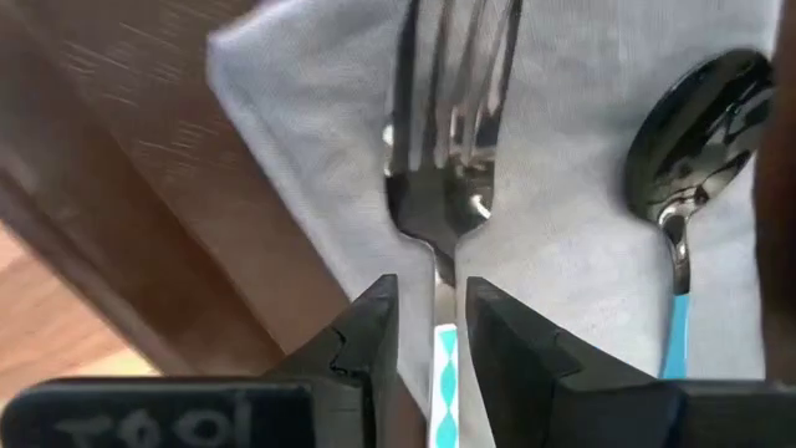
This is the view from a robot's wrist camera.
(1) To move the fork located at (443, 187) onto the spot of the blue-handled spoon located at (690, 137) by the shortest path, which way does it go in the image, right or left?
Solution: Right.
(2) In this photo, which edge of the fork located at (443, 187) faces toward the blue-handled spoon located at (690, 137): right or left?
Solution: Right.
